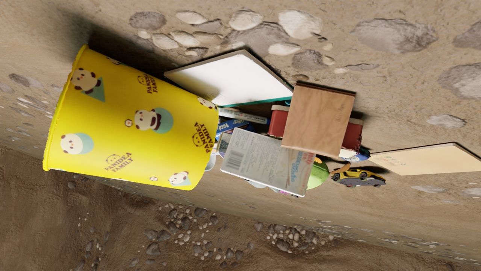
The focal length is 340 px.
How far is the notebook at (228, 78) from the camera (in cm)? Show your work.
Edges: (164, 74), (292, 91)
Actual size: about 23.4 cm
Size in pixels = sqrt((292 - 164)^2 + (91 - 74)^2) = 129 px
Depth = focal length * actual size / size in pixels = 340 * 23.4 / 129 = 61.7 cm
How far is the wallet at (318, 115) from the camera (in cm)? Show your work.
Edges: (326, 86), (311, 153)
Actual size: about 11.4 cm
Size in pixels = sqrt((326 - 311)^2 + (153 - 86)^2) = 69 px
Depth = focal length * actual size / size in pixels = 340 * 11.4 / 69 = 56.2 cm
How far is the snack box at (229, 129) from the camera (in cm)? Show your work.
Edges: (215, 136), (254, 128)
Actual size: about 9.4 cm
Size in pixels = sqrt((254 - 215)^2 + (136 - 128)^2) = 40 px
Depth = focal length * actual size / size in pixels = 340 * 9.4 / 40 = 79.9 cm
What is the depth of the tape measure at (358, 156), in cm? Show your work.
Edges: (346, 160), (368, 149)
Actual size: about 5.5 cm
Size in pixels = sqrt((368 - 346)^2 + (160 - 149)^2) = 25 px
Depth = focal length * actual size / size in pixels = 340 * 5.5 / 25 = 74.8 cm
